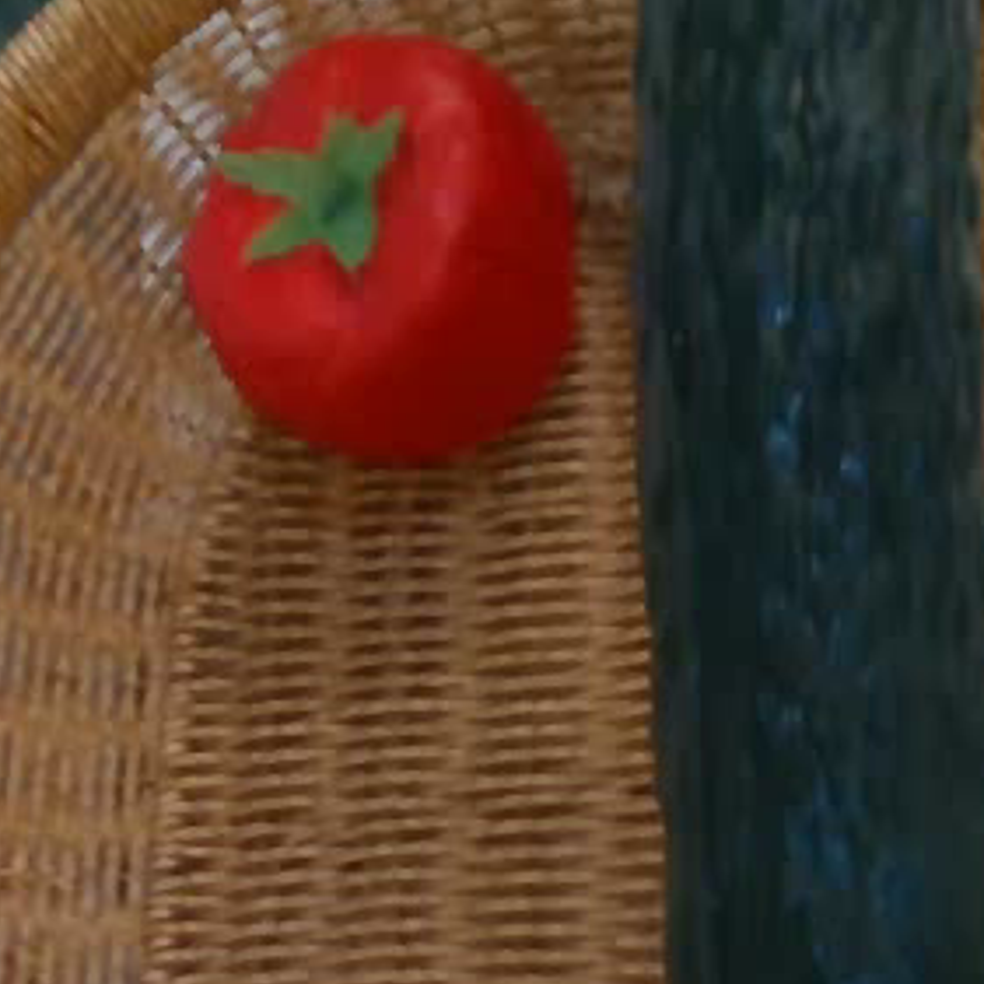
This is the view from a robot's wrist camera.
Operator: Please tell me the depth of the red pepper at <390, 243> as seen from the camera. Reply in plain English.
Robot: About 38.2 centimeters.
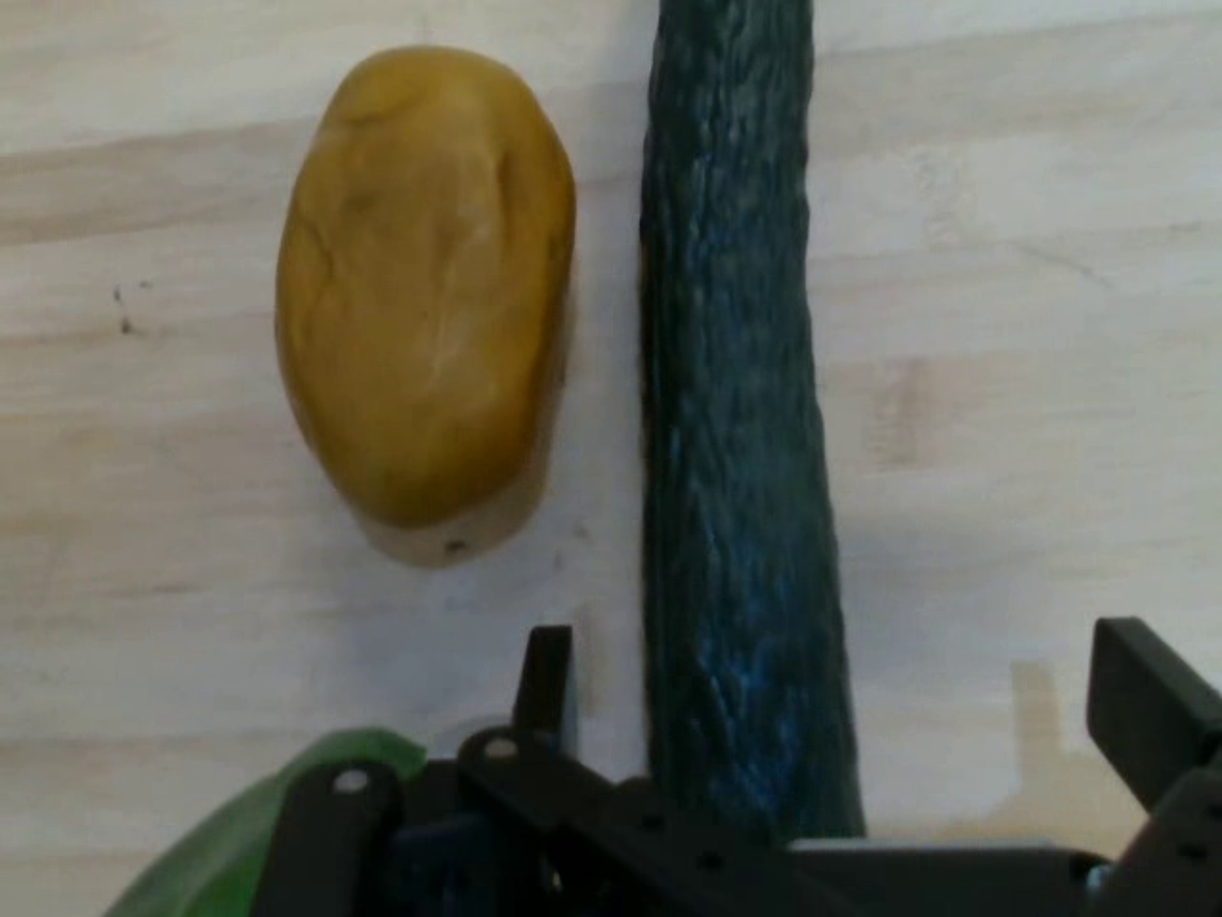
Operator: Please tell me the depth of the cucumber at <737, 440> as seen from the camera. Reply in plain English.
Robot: About 21.0 centimeters.
